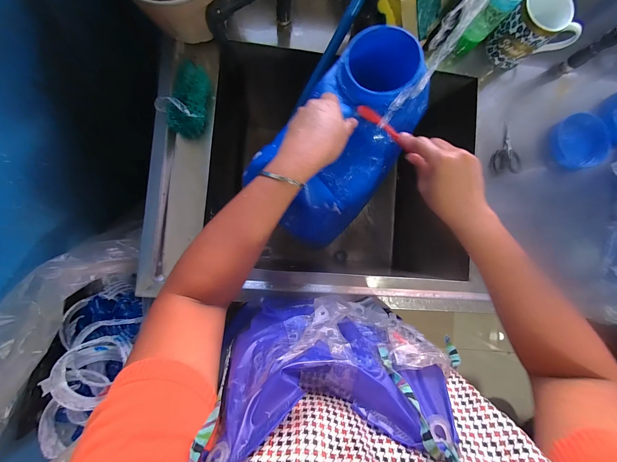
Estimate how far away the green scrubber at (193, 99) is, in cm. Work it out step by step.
Edges: (200, 65), (182, 137)
Actual size ~ 13.0 cm
Size in the image = sqrt((200 - 182)**2 + (137 - 65)**2) = 74 px
Focal length ~ 260 px
Depth = focal length * actual size / size in the image = 260 * 13.0 / 74 = 45.7 cm
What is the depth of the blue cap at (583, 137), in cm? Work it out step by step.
Edges: (547, 142), (611, 142)
Actual size ~ 13.7 cm
Size in the image = 611 - 547 = 64 px
Depth = focal length * actual size / size in the image = 260 * 13.7 / 64 = 55.7 cm
